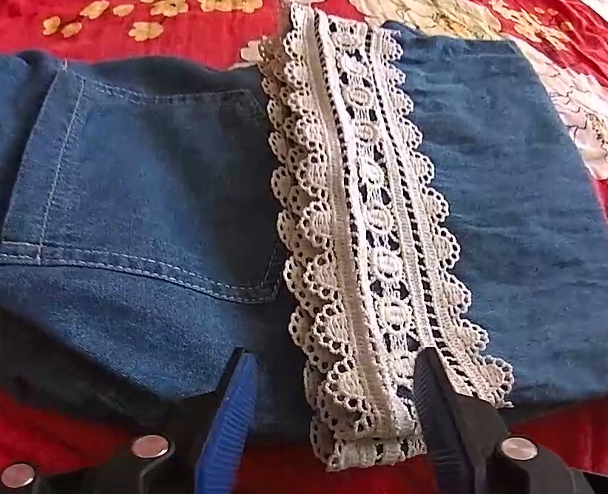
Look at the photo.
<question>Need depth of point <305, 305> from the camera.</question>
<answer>6.0 in</answer>
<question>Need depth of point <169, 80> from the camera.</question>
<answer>8.0 in</answer>
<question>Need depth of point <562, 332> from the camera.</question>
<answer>6.9 in</answer>
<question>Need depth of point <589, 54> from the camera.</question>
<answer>14.6 in</answer>
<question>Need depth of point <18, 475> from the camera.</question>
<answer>2.5 in</answer>
